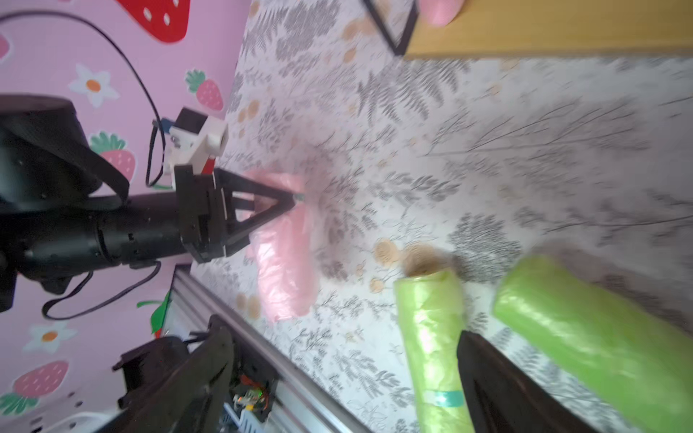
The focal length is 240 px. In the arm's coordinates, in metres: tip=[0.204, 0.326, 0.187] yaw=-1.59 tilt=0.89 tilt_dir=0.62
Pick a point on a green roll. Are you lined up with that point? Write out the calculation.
Green roll: at (629, 355)
Where the gripper would land if lowered straight down: (439, 308)
Error right in the image ≈ 0.103 m
Error up in the image ≈ -0.015 m
Image right, in the arm's axes = (cos(yaw), sin(yaw)) = (cos(-1.59), sin(-1.59)) = (-0.019, -1.000)
Image up, in the arm's axes = (-sin(yaw), cos(yaw)) = (1.000, -0.019)
Move = error right × image right + error up × image up = 0.103 × (-0.019, -1.000) + (-0.015) × (1.000, -0.019) = (-0.017, -0.103) m
Target = tip + move = (0.204, 0.326) + (-0.017, -0.103) = (0.187, 0.223) m
Distance to move = √((-0.017)² + (-0.103)²) = 0.104 m
Lined up (within 0.02 m)? 0.104 ≥ 0.02, so no
